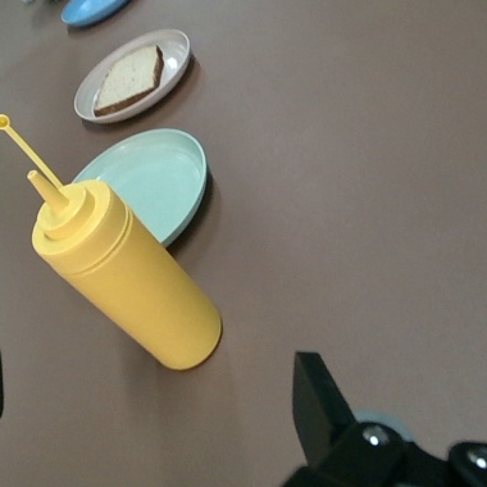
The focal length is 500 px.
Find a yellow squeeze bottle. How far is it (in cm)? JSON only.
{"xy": [89, 236], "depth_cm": 28.8}
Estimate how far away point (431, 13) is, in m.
0.541
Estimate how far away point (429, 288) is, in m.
0.345
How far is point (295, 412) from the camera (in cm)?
14.4
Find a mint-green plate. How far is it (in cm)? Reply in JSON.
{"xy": [154, 169], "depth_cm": 57.5}
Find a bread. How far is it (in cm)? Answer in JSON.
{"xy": [135, 76], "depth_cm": 73.6}
